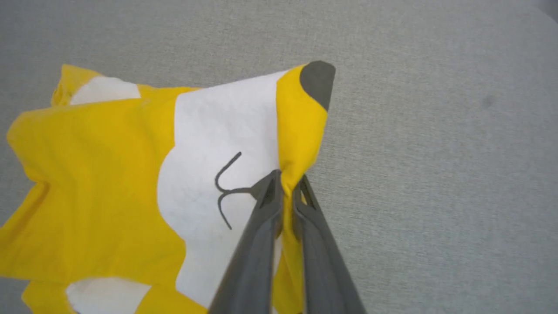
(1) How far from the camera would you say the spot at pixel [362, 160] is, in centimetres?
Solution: I'd say 17.5 centimetres.
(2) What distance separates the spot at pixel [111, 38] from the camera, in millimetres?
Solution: 206 millimetres or so.
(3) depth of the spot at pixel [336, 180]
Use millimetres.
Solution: That's 170 millimetres.
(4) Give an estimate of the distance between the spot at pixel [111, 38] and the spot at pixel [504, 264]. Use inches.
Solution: Somewhere around 15.8 inches.
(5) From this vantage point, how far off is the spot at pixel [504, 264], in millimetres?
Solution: About 161 millimetres from the camera.
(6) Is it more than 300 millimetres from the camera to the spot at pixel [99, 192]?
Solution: Nope.
